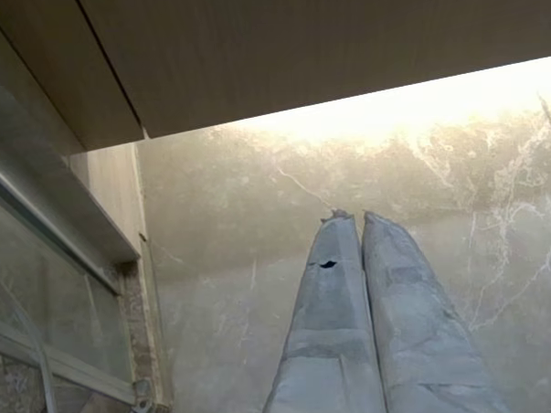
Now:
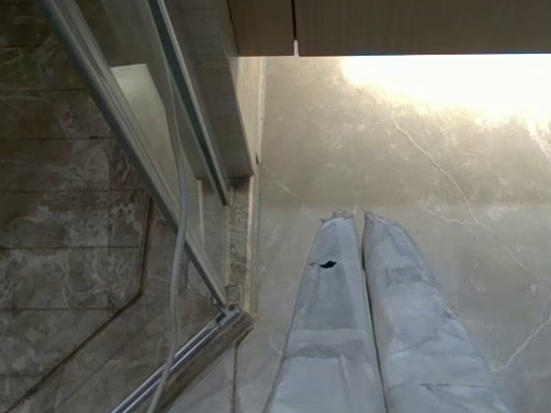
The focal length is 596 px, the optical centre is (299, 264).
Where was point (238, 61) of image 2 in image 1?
[88, 156]
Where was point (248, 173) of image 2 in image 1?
[133, 257]
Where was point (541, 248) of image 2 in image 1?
[446, 268]
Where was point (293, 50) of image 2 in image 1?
[143, 135]
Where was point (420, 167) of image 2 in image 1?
[312, 210]
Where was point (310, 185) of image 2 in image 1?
[204, 251]
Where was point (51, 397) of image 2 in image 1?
out of view
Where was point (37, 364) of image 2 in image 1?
out of view
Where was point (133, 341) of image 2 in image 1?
out of view
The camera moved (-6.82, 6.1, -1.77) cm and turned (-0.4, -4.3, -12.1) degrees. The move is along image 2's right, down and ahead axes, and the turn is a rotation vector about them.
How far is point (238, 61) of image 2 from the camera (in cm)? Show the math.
In image 1: (88, 156)
Lens distortion: small
Corrected for the turn = (88, 156) rotated by (0.4, 4.3, 12.1) degrees = (163, 118)
Shift in x = 163 - 238 = -75 px
Pixels from centre = 163 - 299 = -136 px
Depth = (focal length × move right - pixels from centre × move ahead) / shift = (596 × (-6.82) - (-136) × (-1.77)) / (-75) = (-4064.72 - 240.72) / (-75) = -4305.44 / (-75) = 57.4 cm
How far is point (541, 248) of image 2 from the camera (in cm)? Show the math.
In image 1: (446, 268)
Lens distortion: small
Corrected for the turn = (446, 268) rotated by (0.4, 4.3, 12.1) degrees = (490, 300)
Shift in y = 300 - 248 = 52 px
Pixels from centre = 300 - 264 = 36 px
Depth = (focal length × move down - pixels from centre × move ahead) / shift = (596 × 6.1 - 36 × (-1.77)) / 52 = (3635.6 - (-63.72)) / 52 = 3699.32 / 52 = 71.1 cm
